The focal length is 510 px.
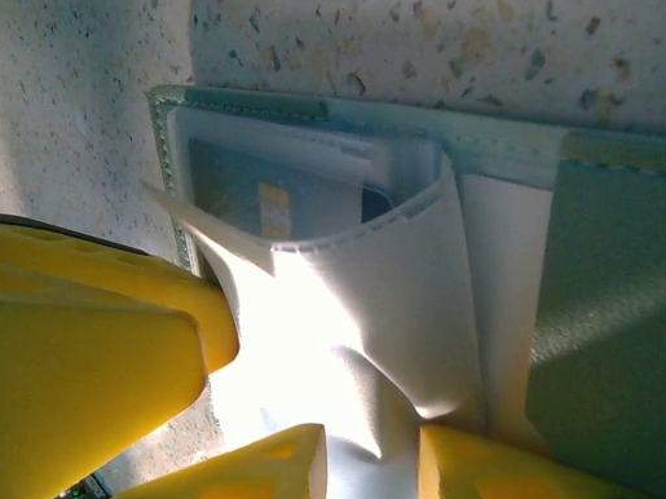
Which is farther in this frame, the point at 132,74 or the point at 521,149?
the point at 132,74

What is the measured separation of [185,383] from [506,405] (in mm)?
52

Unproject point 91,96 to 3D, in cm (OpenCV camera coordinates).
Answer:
(-8.0, -5.1, 17.4)

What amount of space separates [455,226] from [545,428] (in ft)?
0.111

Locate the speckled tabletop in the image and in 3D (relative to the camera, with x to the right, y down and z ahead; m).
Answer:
(467, 23), at (0.018, -0.030, 0.066)

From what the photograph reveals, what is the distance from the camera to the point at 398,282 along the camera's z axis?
74 mm

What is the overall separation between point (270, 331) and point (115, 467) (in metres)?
0.319

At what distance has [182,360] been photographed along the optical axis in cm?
8.4

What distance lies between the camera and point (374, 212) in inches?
3.10

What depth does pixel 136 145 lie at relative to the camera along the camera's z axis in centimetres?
15.9

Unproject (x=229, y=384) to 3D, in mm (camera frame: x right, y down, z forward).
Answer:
(-29, 38, 144)

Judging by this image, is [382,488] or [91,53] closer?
[382,488]

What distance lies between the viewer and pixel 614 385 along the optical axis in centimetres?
6.4

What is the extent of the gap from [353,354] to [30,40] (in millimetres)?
193

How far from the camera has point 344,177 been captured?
81mm

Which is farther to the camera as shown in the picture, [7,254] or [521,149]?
[7,254]

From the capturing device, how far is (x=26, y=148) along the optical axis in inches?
10.22

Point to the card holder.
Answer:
(648, 321)

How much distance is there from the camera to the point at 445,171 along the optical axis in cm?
7.2
